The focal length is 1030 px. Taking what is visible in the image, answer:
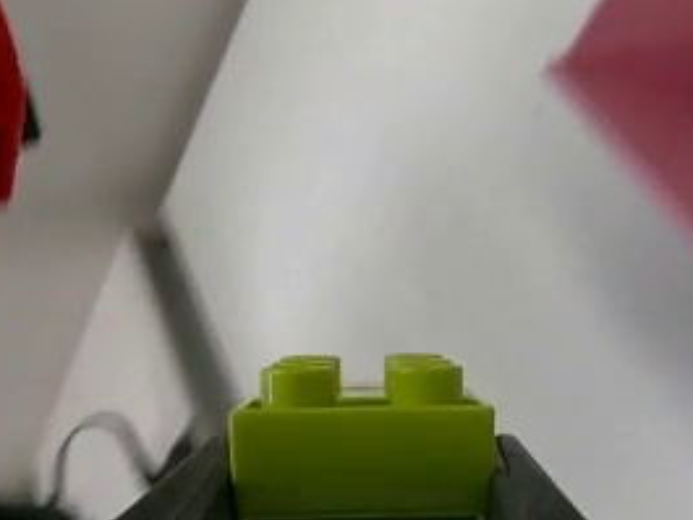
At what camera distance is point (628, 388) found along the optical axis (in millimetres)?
369

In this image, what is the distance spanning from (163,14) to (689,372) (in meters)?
0.47

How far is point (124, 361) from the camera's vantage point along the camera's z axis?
775 mm

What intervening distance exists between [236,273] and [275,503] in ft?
1.76

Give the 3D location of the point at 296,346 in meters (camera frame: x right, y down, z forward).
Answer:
(-0.027, 0.049, 0.579)

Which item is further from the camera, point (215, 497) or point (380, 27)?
point (380, 27)

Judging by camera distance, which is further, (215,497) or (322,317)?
(322,317)

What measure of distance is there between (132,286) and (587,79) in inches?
20.43

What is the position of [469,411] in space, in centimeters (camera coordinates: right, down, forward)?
(1.5, 1.8, 12.2)

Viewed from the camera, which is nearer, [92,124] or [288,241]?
[288,241]

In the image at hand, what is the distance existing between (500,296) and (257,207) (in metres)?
0.24

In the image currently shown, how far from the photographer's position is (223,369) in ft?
2.15

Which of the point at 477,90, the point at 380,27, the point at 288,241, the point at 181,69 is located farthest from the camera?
the point at 181,69

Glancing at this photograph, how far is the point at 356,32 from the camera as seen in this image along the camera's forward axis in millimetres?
565

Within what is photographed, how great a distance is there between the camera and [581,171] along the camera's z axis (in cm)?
40.5

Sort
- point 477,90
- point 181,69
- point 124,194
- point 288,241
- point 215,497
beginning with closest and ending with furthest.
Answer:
point 215,497 < point 477,90 < point 288,241 < point 181,69 < point 124,194

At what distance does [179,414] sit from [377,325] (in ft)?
0.72

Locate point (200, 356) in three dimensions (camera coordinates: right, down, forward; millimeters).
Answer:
(-95, 64, 681)

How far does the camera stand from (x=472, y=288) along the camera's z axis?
0.45 metres

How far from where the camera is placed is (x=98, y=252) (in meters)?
0.80

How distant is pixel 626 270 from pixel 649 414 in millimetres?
55

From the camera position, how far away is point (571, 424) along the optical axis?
392mm

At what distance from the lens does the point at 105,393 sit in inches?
31.52
